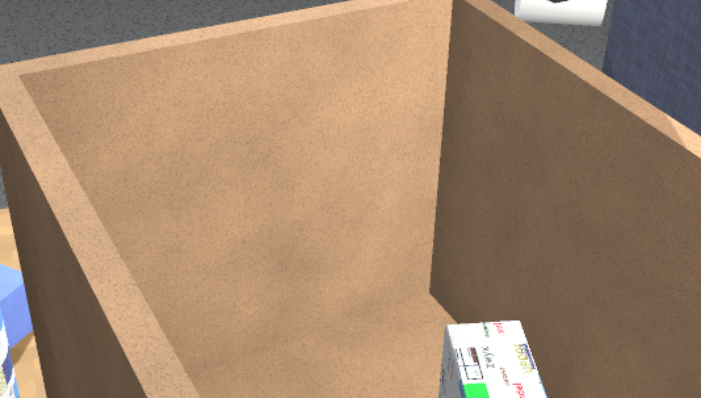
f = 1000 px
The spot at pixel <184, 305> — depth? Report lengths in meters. 0.576 m.
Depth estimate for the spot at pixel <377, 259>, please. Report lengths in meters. 0.633 m.
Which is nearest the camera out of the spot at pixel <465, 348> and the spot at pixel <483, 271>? The spot at pixel <465, 348>.
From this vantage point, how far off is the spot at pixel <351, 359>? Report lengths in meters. 0.622 m.
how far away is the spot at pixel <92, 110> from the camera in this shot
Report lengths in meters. 0.485 m.
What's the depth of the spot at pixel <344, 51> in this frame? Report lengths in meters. 0.537 m.
